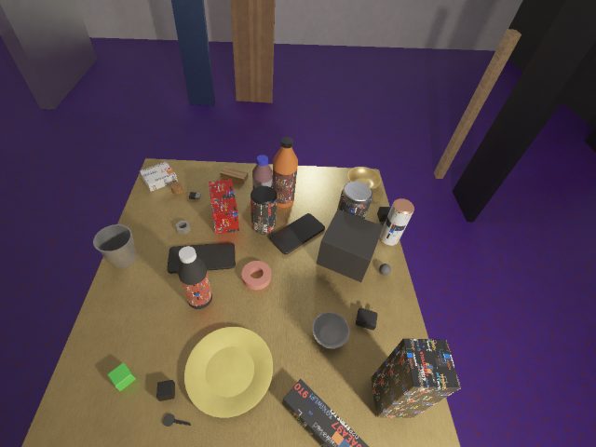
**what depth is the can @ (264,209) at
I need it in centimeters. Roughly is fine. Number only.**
81

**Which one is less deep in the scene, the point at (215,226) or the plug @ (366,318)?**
plug @ (366,318)

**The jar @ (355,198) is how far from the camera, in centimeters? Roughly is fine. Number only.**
82

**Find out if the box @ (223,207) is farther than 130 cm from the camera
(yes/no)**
No

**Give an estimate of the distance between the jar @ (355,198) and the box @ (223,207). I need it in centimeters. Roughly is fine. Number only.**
33

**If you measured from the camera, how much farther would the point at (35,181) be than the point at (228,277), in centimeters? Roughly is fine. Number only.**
123

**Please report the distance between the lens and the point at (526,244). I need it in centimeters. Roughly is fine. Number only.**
203

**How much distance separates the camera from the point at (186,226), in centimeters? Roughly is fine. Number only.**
86

